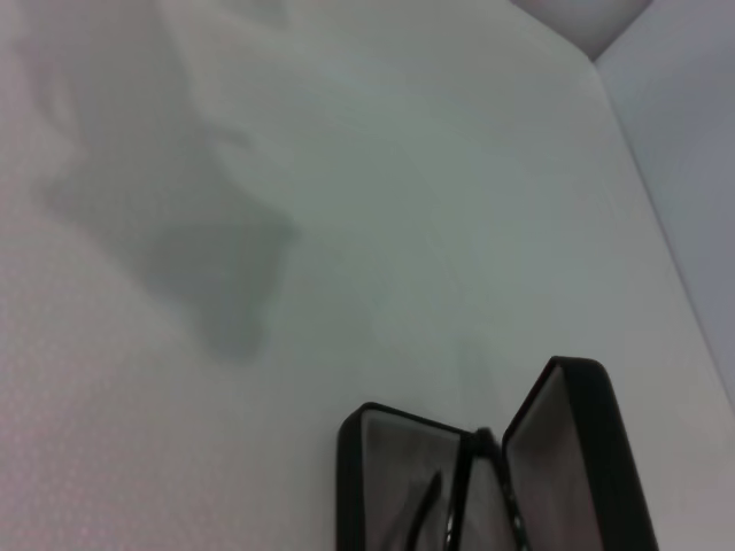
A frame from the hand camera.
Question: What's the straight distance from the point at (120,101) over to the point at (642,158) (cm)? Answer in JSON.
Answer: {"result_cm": 41.0}

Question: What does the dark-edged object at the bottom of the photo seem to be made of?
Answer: It seems to be made of plastic.

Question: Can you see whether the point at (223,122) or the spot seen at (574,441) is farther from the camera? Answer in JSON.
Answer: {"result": "point at (223,122)"}

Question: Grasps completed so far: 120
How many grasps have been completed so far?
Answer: So far, 120 grasps have been completed.

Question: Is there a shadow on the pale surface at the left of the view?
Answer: Yes, a grey shadow falls on the pale surface at the left.

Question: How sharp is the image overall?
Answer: Soft and somewhat blurry

